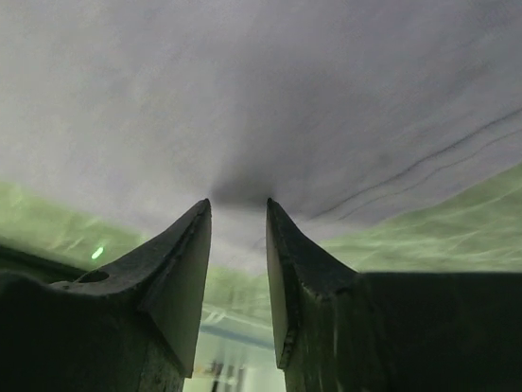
From the fingertips, the distance to the cloth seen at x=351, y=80 comes to 0.07 m.
